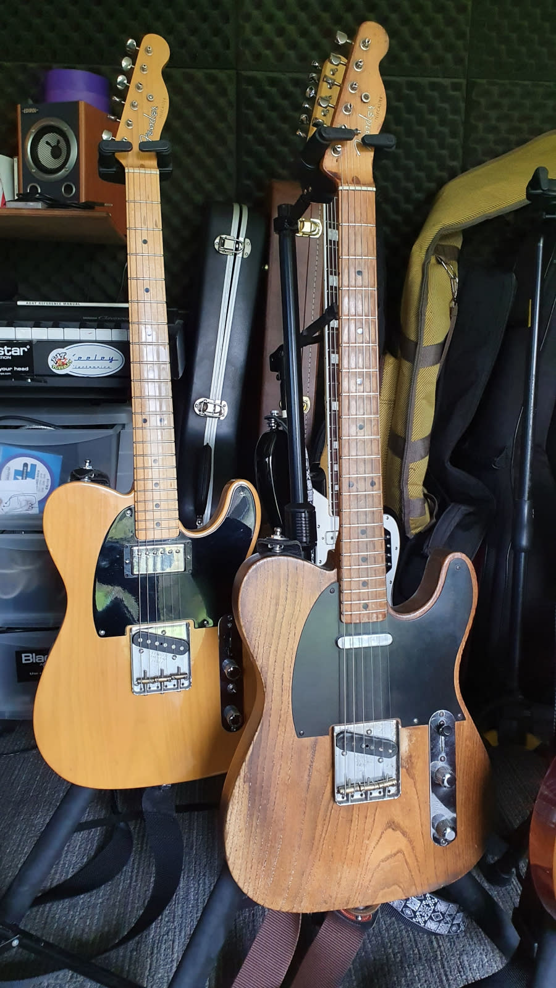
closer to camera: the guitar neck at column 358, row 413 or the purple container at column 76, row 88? The guitar neck is closer.
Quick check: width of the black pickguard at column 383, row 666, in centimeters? 20.5 centimeters
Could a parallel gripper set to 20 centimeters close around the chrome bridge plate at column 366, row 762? Yes
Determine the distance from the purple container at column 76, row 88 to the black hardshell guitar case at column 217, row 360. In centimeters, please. About 53.2 centimeters, straight-line.
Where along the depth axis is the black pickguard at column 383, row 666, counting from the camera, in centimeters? Roughly 83.1 centimeters.
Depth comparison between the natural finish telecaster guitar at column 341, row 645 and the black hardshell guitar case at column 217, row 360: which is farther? The black hardshell guitar case is deeper.
